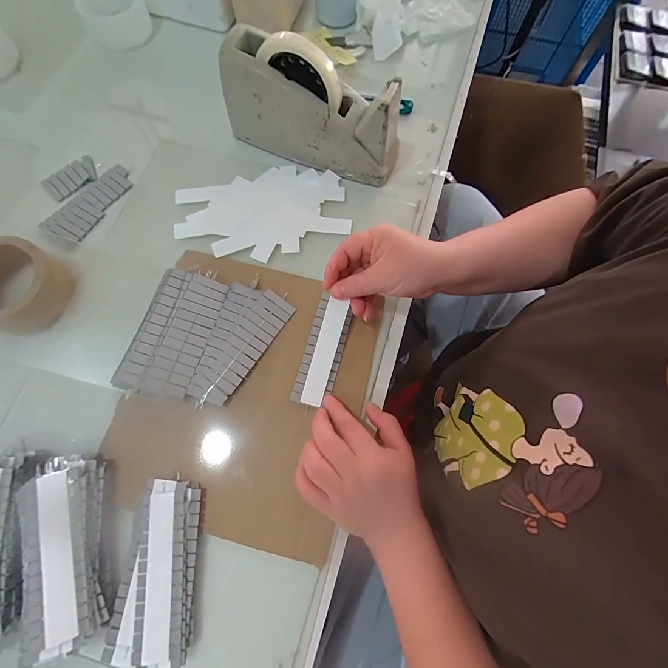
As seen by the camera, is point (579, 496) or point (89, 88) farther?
point (89, 88)

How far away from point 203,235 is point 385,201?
22.7 cm

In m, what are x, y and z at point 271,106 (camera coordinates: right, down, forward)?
(-0.072, -0.263, 0.400)

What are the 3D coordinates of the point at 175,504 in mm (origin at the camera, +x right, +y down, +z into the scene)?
(-144, 155, 314)

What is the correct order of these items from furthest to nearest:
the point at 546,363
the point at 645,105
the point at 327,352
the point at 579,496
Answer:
the point at 645,105
the point at 327,352
the point at 546,363
the point at 579,496

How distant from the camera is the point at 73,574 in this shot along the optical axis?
0.927 ft

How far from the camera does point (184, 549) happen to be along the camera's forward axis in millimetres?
305

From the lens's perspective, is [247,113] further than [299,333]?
Yes

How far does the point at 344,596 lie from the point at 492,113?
105.0 centimetres

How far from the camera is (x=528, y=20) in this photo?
48.20 inches

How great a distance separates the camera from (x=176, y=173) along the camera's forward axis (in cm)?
44.2

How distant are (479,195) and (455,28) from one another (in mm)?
244

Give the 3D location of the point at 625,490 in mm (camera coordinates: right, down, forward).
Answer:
(159, 86, 189)

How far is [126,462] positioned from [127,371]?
0.289ft

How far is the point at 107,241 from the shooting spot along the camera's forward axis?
0.393 metres

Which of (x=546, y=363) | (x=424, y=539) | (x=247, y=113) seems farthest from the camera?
(x=247, y=113)

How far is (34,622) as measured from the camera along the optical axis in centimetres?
26.8

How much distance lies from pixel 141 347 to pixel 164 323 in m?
0.031

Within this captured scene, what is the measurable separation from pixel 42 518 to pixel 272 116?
0.461 meters

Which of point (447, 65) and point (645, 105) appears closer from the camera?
point (447, 65)

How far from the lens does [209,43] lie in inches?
20.86

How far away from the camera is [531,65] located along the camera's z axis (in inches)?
56.01

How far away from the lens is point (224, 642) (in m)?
0.299
